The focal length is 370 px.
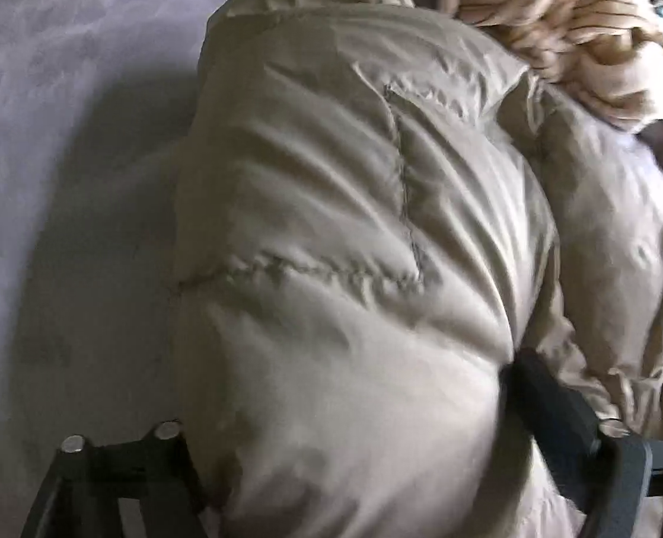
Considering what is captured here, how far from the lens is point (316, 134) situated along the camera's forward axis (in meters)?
0.07

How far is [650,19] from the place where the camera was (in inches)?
8.80

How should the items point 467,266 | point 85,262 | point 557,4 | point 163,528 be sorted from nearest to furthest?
point 163,528 < point 467,266 < point 85,262 < point 557,4

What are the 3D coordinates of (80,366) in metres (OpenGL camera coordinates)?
(-0.125, -0.048, -0.145)

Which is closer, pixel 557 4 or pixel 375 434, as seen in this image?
pixel 375 434

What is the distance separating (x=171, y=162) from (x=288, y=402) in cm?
17.2

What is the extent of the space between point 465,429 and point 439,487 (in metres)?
0.01

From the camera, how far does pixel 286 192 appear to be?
6.9cm

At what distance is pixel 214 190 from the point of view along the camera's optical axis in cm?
7.2

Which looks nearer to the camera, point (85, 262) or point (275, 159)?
point (275, 159)

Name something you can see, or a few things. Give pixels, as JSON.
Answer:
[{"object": "lavender bedspread", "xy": [31, 160]}]

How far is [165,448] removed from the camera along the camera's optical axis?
7.1 cm

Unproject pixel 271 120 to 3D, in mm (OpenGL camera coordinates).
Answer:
(-14, 31, -73)

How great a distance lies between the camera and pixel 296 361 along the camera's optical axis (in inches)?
2.46

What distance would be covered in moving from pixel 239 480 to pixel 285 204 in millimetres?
52

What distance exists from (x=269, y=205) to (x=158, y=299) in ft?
0.41

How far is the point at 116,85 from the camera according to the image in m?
0.19

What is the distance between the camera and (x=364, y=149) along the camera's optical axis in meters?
0.07
